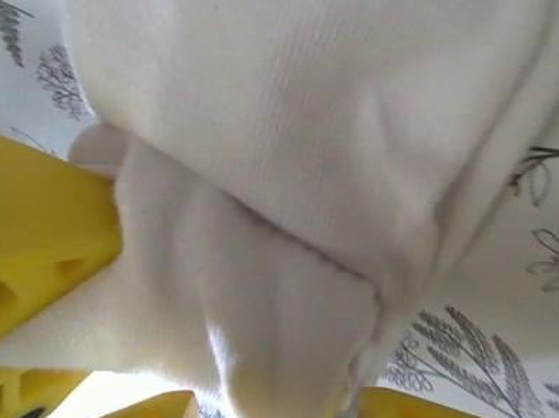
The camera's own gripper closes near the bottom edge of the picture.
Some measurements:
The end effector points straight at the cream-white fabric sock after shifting zero inches to the right and two inches up.
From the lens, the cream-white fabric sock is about three inches away.
